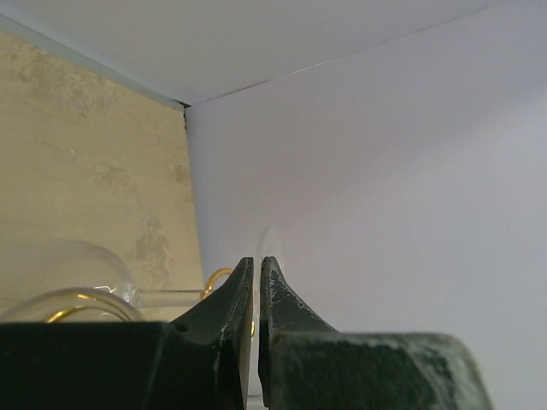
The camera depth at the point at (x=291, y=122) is 28 inches.
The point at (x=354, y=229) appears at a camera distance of 26 inches.
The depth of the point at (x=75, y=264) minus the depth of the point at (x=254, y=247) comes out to -11 inches.
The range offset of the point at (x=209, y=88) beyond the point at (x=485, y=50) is 6 inches.
